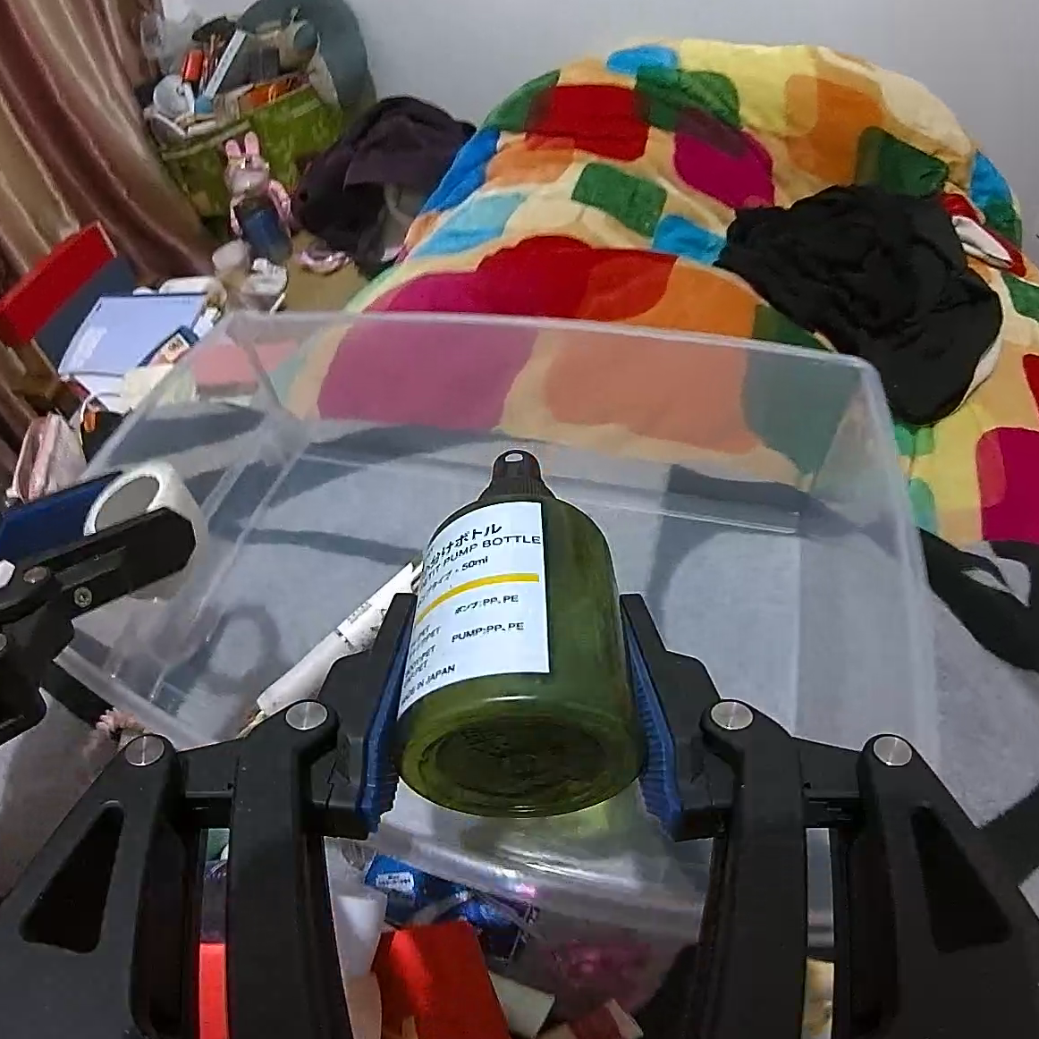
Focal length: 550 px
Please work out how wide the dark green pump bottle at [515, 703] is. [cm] About 3.5 centimetres.
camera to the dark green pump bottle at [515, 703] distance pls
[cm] About 7.2 centimetres.
